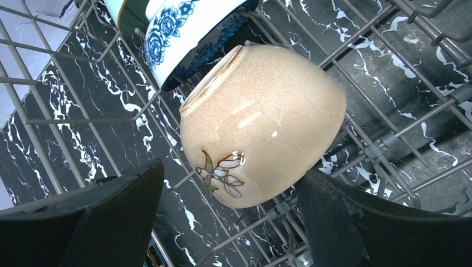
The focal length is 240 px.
the patterned bowl at pixel <192, 27> depth (from camera): 0.164 meters
end effector approach distance the tan bowl at pixel <262, 109>: 0.008 meters
lateral correction for the dish rack at pixel <386, 156>: right
axial distance tip to the dish rack at pixel <386, 156>: 0.052 meters
